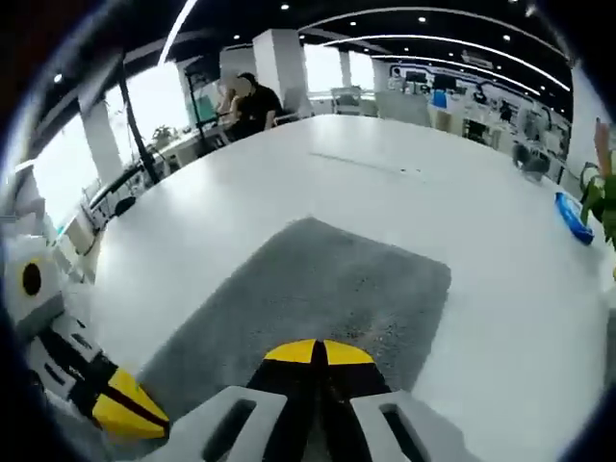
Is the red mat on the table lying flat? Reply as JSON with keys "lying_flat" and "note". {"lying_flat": true, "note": "The mat is grey, not red."}
What's the z-distance of the person near 252,102 from the camera? I need it in centimetres. Round it. 159 centimeters
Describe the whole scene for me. Wide-angle view over a big white table in a bright open office, with a grey cloth or mat lying in front of a yellow-tipped gripper. A second yellow-tipped gripper is at the lower left, and a plant and a blue object are at the right edge. People, desks and windows are in the background under strip lights on a dark ceiling.
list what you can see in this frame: A white table with a grey mat, yellow-tipped grippers, a blue object and a green plant at the right, people, chairs, desks, windows and ceiling lights.
